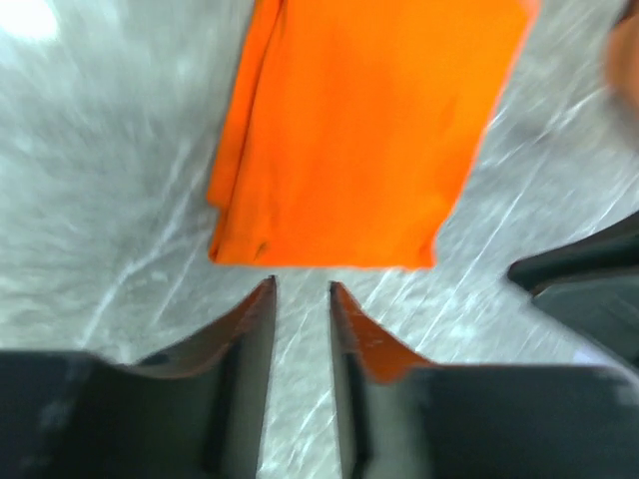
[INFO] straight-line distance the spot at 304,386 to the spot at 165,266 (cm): 16
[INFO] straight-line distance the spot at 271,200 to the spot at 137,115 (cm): 8
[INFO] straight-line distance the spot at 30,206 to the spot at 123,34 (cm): 9
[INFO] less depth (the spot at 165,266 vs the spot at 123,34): spot at 123,34
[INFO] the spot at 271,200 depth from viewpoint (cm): 21
